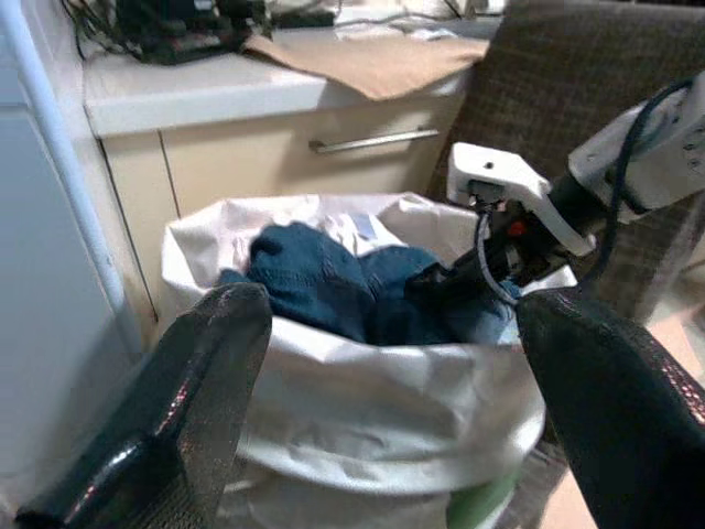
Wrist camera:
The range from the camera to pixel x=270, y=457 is 30.6cm.
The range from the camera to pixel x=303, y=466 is 30.6cm.
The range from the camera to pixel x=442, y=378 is 29.4cm.
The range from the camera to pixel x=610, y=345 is 7.2cm.
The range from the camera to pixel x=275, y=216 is 49.2cm.
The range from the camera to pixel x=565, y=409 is 8.2cm.
